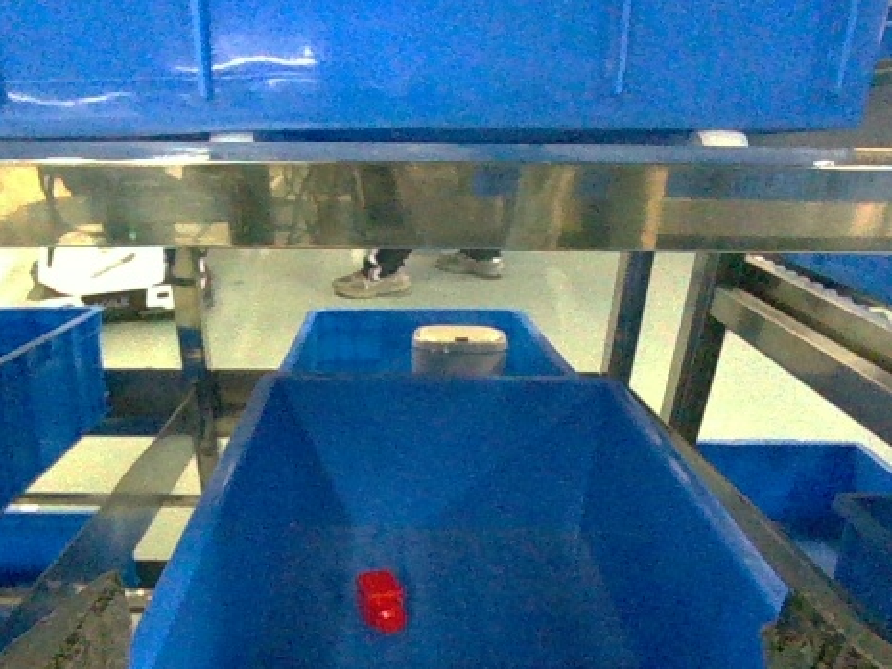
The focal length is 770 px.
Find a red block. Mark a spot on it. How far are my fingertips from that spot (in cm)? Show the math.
Where the fingertips would meet: at (444, 606), depth ≈ 10.1 cm
Red block: at (378, 599), depth ≈ 66.0 cm
Forward = object depth - fingertip depth = 66.0 - 10.1 = 55.9 cm
Right of the fingertips ≈ -0.7 cm
Down from the fingertips ≈ 12.0 cm
Distance = √(forward² + right² + down²) = √(55.9² + (-0.7)² + 12.0²) = 57.2 cm
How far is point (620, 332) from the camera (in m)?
1.12
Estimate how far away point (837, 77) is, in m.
0.34
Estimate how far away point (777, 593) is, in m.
0.42
